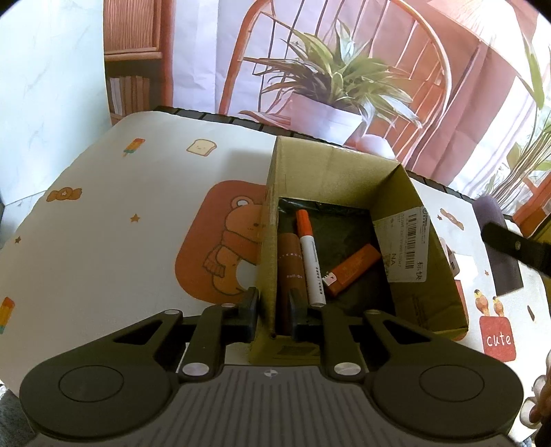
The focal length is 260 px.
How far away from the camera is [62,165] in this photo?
0.818m

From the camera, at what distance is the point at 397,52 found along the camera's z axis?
32.3 cm

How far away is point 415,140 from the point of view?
44.5 centimetres

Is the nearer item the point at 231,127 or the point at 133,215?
the point at 133,215

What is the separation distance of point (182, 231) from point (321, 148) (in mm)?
179

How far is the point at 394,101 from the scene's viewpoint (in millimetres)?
397

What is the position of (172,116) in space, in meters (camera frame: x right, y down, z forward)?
(-0.195, -0.229, 0.444)

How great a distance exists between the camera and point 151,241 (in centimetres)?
26.2

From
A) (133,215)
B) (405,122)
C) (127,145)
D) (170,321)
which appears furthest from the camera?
(405,122)

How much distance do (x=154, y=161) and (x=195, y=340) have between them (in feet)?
1.143

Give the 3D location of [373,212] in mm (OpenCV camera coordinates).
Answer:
(130, -26, 312)

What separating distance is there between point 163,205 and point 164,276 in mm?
101

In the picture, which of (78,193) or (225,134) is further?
(225,134)

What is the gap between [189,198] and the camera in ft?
1.028

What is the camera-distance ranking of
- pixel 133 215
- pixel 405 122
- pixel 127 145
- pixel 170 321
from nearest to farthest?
1. pixel 170 321
2. pixel 133 215
3. pixel 127 145
4. pixel 405 122

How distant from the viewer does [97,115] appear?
30.75 inches

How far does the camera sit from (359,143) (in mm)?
483

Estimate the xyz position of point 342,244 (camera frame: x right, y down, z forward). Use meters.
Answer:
(0.081, 0.014, 0.286)

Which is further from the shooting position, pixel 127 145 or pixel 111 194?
pixel 127 145

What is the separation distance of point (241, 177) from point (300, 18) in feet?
0.983

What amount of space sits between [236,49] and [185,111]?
0.170 m

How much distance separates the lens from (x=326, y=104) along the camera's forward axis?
1.435 feet

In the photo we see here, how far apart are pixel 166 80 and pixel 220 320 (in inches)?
21.22
